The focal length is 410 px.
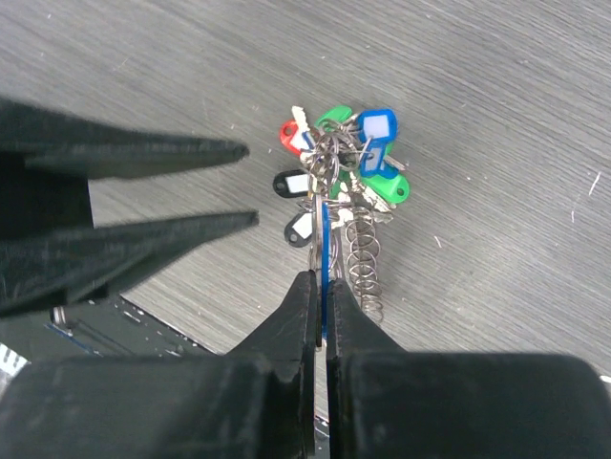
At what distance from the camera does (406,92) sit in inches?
11.51

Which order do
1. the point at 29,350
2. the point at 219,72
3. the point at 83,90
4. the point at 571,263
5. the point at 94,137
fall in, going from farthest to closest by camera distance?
1. the point at 29,350
2. the point at 83,90
3. the point at 219,72
4. the point at 571,263
5. the point at 94,137

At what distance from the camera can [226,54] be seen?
1.035 feet

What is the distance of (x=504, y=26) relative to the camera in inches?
10.74

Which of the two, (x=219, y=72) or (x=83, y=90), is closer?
(x=219, y=72)

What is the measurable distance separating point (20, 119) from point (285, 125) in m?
0.194

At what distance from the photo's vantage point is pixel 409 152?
0.977 ft

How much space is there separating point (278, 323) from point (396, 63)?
25.0cm

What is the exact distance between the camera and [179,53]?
323mm

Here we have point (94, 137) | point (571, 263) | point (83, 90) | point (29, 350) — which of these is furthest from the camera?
point (29, 350)

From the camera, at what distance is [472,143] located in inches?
11.33

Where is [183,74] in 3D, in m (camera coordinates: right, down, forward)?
(-0.093, -0.119, 0.325)

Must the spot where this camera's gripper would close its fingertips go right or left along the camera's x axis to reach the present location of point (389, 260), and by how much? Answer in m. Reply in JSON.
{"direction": "right", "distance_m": 0.058}

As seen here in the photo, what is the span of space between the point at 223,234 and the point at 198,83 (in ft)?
0.675

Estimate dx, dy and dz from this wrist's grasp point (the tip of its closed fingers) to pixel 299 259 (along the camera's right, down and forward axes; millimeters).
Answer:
(-11, 4, 178)

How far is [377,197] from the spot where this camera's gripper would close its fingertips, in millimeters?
157

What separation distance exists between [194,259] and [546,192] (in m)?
0.274

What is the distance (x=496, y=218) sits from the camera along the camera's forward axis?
0.291 metres

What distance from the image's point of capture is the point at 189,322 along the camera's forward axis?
355mm

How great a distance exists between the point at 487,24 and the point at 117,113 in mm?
286

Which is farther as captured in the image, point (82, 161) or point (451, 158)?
point (451, 158)

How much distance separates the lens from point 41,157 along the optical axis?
0.133 meters

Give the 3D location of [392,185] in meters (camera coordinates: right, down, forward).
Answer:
(0.061, -0.030, 0.286)

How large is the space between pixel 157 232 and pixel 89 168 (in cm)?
3.7

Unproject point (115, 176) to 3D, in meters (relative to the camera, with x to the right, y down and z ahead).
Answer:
(-0.074, -0.021, 0.167)

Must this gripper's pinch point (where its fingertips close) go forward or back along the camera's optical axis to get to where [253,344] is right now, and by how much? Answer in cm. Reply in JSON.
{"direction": "back", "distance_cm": 6.4}

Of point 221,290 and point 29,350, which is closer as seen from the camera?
point 221,290
